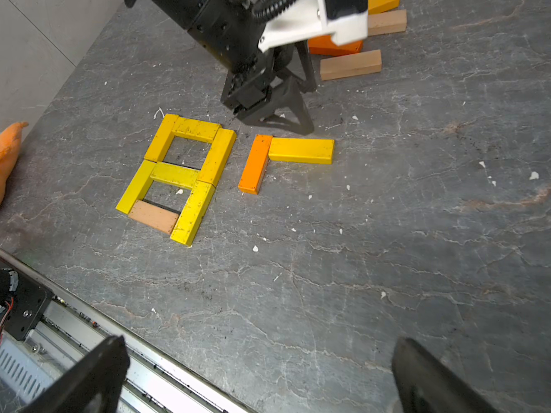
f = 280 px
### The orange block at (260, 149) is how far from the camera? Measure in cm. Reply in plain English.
The distance between the camera and the orange block at (260, 149) comes out to 41.4 centimetres.

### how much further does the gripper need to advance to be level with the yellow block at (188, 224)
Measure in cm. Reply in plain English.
Looking down the gripper's axis, the fingertips are behind the yellow block at (188, 224) by 27.2 centimetres.

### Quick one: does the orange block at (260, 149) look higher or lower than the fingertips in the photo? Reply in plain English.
The orange block at (260, 149) is higher in the photo.

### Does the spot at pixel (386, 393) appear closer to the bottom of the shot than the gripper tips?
Yes.

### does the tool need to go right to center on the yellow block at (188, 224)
no

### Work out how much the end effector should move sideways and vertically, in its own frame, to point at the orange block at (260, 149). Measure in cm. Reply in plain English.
Aligning the claw with the orange block at (260, 149) in gripper coordinates takes 0.9 centimetres to the left and 4.6 centimetres down.

